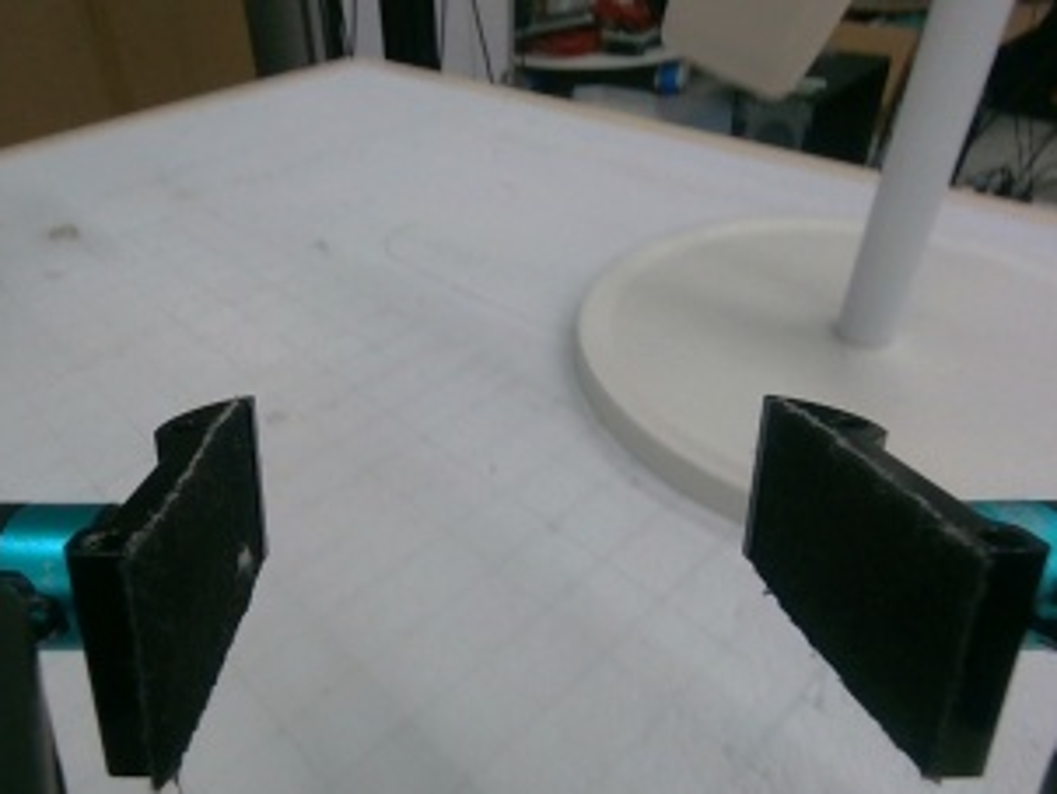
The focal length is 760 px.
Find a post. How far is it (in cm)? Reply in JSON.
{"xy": [911, 173], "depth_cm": 23.2}
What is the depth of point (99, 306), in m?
0.36
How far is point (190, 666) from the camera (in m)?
0.08
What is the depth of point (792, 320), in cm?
28.6
